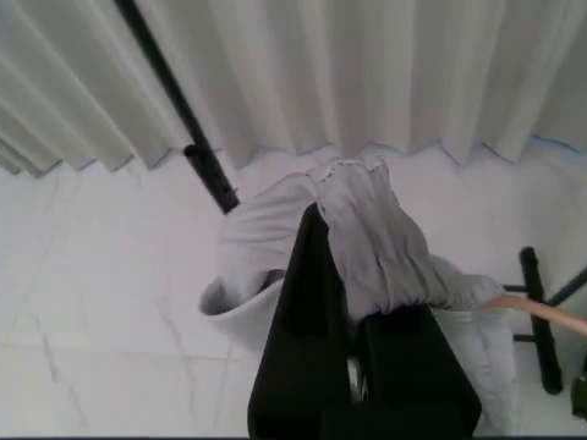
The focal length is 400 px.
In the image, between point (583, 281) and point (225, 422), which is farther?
point (225, 422)

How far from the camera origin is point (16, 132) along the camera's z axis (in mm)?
1563

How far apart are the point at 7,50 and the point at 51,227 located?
0.66 meters

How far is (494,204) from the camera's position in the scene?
1.29 meters

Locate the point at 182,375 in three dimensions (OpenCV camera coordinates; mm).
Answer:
(-332, 471, 1200)

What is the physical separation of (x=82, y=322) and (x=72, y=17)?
95.1 centimetres

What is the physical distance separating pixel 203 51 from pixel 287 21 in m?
0.27

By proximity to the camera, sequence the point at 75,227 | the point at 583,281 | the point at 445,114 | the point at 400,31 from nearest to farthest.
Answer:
the point at 583,281 < the point at 400,31 < the point at 445,114 < the point at 75,227

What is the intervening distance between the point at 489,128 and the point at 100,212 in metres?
1.45

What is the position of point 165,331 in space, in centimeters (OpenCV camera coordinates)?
(-40.8, 35.9, 127.8)

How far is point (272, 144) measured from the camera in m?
1.52

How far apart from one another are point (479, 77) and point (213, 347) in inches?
43.63

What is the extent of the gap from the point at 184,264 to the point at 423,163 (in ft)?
3.02

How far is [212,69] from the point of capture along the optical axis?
1212mm

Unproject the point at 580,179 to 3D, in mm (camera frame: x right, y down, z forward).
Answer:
(951, -136, 1280)

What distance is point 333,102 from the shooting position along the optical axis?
4.028ft

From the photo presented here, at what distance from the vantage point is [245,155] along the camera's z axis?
59.95 inches

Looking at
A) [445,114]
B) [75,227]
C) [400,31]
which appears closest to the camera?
[400,31]

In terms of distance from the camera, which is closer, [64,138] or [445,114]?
[445,114]

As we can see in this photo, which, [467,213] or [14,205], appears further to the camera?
[14,205]

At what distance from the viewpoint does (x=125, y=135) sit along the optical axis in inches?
57.32

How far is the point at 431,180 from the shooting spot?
54.18 inches

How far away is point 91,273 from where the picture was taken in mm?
1442
